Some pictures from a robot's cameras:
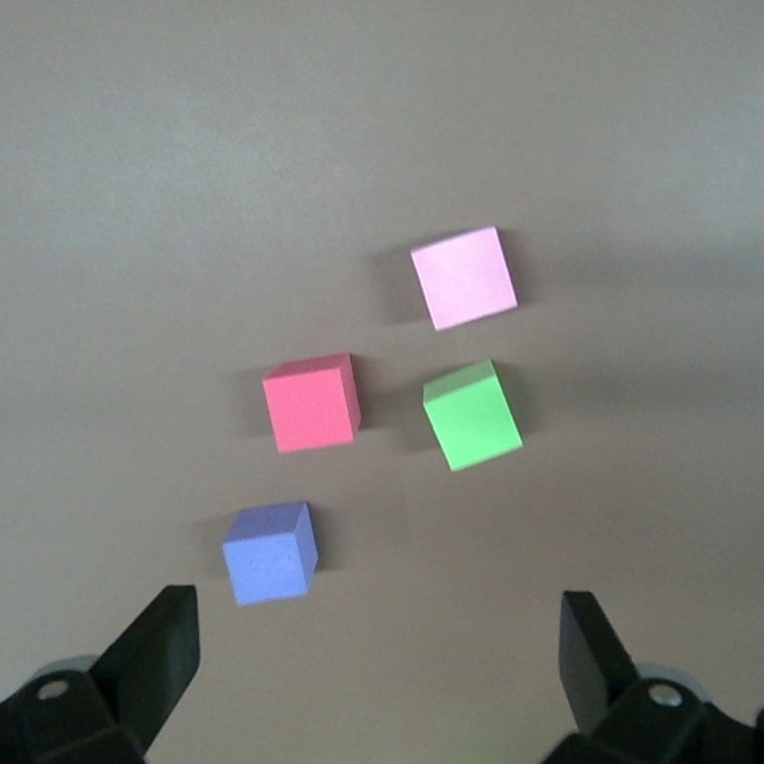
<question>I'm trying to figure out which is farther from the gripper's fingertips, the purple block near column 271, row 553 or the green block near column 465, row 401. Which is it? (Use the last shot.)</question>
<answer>The purple block.</answer>
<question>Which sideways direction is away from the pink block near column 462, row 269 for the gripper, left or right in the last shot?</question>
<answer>Left.</answer>
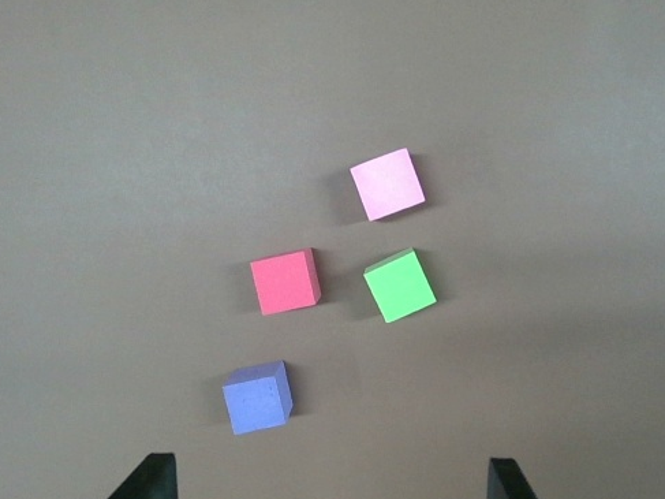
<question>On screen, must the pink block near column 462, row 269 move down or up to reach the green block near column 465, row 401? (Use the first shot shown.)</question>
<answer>Down.</answer>
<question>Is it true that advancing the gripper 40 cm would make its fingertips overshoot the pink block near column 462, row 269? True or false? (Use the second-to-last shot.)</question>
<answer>True.</answer>
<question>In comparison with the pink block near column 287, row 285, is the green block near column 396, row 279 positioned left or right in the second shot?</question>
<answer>Right.</answer>
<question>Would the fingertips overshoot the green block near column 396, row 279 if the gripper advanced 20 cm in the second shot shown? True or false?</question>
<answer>False.</answer>
